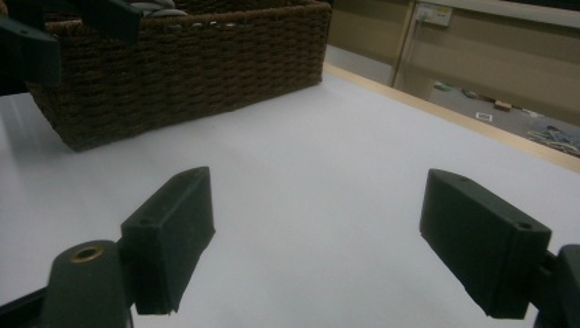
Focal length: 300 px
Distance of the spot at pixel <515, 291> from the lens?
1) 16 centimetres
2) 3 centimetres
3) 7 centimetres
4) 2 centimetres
3)
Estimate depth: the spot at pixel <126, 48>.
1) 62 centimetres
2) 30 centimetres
2)
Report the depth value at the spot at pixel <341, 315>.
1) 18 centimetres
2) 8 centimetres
1)
